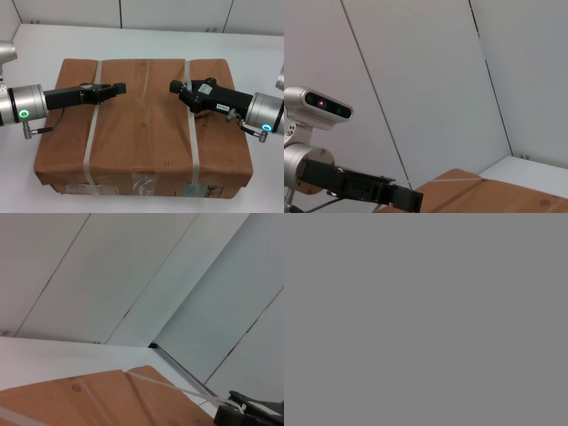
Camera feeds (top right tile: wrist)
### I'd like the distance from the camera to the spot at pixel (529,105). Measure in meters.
approximately 0.861 meters

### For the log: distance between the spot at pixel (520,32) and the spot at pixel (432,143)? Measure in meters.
approximately 0.442 meters

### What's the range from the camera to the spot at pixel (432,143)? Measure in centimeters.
approximately 90.2 centimeters

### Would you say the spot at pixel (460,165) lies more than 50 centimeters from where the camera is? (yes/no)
yes

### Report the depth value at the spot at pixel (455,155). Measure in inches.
approximately 37.1 inches

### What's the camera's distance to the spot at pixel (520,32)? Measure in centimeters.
approximately 79.1 centimeters

